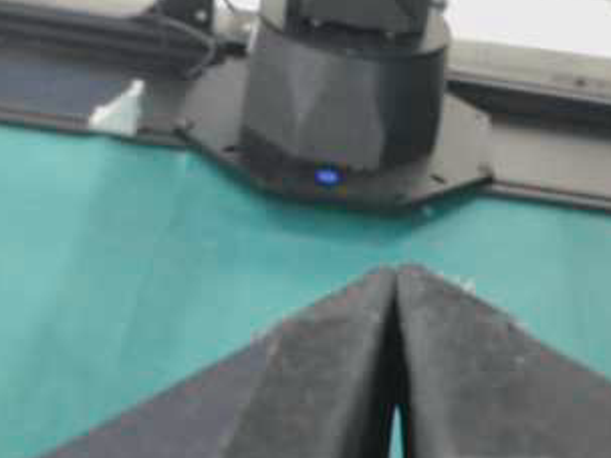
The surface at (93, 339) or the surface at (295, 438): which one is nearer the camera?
The surface at (295, 438) is closer to the camera.
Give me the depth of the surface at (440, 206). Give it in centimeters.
I'd say 74.1 cm.
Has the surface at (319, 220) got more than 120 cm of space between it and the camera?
No
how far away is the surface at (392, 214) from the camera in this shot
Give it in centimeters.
It's about 71.8 cm away.
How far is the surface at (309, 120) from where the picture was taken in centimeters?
70.2 cm, roughly.
